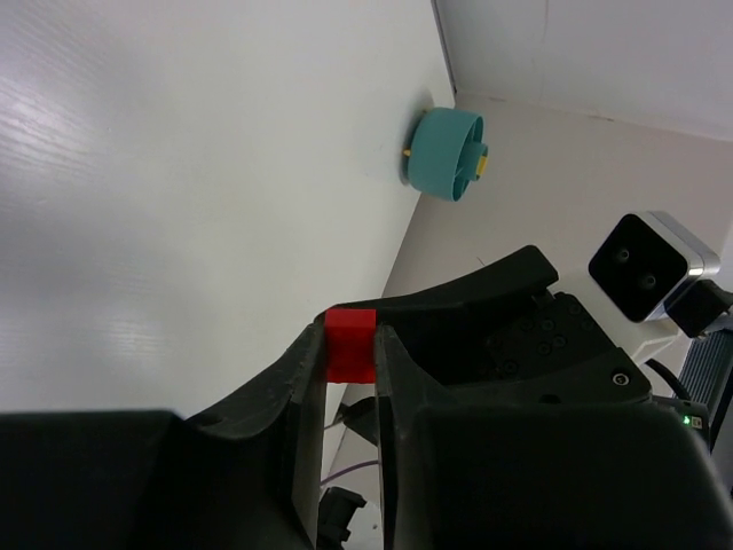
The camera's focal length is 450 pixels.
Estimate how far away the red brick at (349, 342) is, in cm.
14.4
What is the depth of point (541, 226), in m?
0.902
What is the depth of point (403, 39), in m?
0.599
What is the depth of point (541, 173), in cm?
91.4
